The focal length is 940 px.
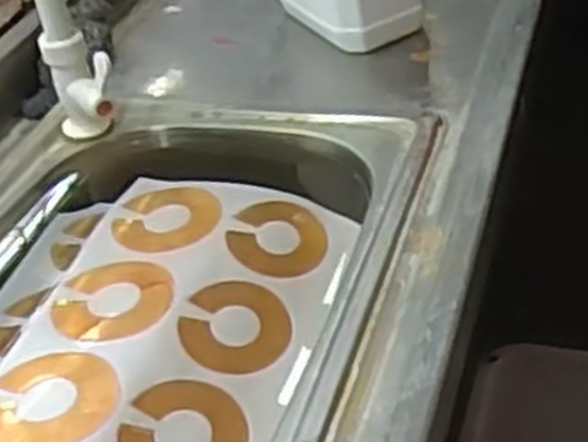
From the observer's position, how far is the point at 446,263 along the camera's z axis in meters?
0.644

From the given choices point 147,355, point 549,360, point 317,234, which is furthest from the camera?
point 549,360

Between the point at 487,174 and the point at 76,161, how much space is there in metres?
0.351

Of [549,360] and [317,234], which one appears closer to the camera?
[317,234]

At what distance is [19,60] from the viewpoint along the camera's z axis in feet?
3.095

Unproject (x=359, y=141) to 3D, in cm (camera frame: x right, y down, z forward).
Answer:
(5.6, -6.7, 79.1)

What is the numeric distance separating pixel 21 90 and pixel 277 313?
0.393 m

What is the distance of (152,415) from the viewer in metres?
0.628

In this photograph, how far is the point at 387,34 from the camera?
0.895 m

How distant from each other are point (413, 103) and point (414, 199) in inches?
5.40

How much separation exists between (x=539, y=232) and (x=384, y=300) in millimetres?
1021

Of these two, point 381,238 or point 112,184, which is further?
point 112,184

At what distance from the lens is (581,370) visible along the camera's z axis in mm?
1131

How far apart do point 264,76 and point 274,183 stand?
0.228m

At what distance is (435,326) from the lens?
596mm

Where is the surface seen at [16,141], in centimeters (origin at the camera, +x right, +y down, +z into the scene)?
(-24.6, -7.2, 91.1)

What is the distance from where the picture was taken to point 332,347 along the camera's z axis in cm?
60.2

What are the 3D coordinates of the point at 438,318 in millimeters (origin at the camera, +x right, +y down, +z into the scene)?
(92, 62, 601)

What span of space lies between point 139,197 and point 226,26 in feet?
0.907

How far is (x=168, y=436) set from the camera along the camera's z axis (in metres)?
0.617

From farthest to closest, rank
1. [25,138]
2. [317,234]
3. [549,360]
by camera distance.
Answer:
[549,360] > [25,138] > [317,234]

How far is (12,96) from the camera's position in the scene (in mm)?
935
